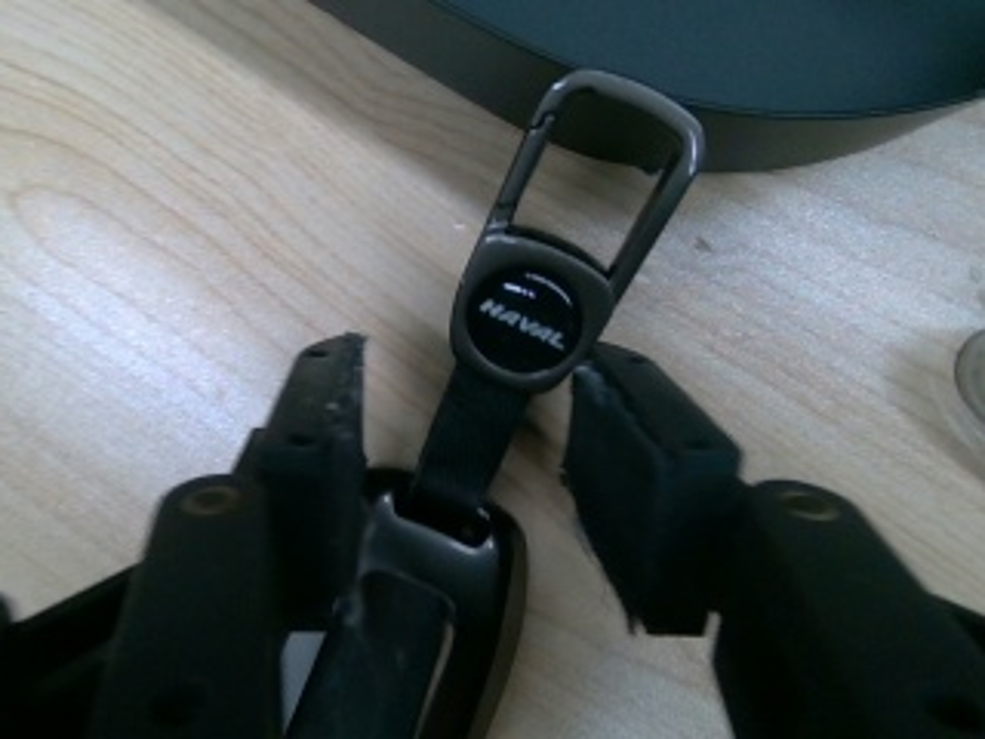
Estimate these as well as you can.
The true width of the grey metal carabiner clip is 21 millimeters.
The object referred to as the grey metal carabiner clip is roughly 41 millimeters long.
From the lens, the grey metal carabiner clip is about 89 millimeters away.
